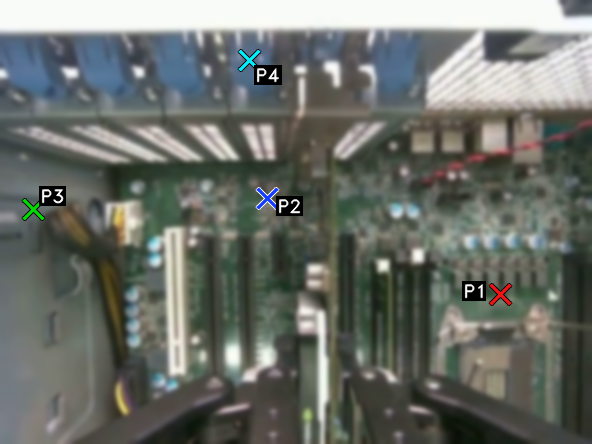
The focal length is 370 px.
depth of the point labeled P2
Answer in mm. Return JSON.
{"value_mm": 222}
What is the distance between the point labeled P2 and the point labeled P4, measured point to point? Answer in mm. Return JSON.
{"value_mm": 126}
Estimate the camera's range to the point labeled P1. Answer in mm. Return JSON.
{"value_mm": 228}
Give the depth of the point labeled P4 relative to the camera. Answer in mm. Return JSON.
{"value_mm": 99}
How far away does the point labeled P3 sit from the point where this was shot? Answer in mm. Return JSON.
{"value_mm": 152}
